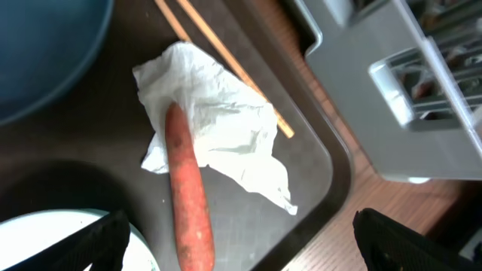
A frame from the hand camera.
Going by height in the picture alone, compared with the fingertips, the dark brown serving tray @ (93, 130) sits higher.
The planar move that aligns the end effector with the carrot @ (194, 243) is 3.4 cm to the left and 7.5 cm down.
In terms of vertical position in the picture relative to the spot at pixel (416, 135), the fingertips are further down.
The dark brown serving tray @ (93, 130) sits 14.8 cm from the gripper's fingertips.
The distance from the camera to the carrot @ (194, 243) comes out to 17.5 cm.
